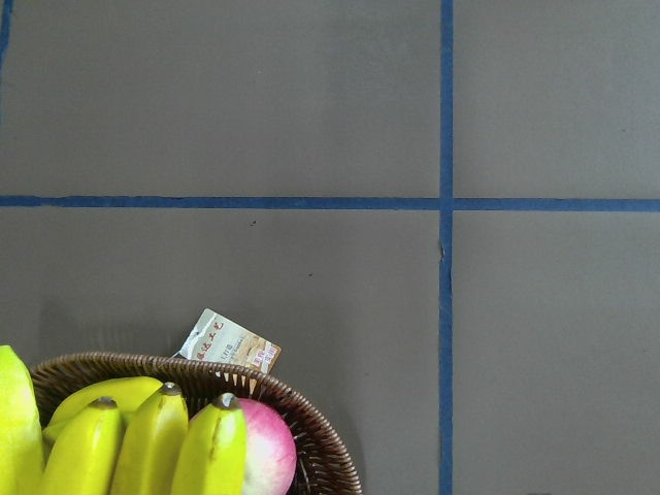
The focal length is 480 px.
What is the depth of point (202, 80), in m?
0.418
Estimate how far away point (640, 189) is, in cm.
37.7
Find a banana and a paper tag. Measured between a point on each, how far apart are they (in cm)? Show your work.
Banana: at (211, 456), depth: about 27.2 cm
Paper tag: at (219, 340), depth: about 38.5 cm
Gap across the image: about 4.9 cm
Depth gap = 38.5 - 27.2 = 11.3 cm
Total distance = sqrt(gap across the image^2 + depth gap^2) = sqrt(4.9^2 + 11.3^2) = 12.3 cm
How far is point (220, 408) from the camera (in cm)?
28.6
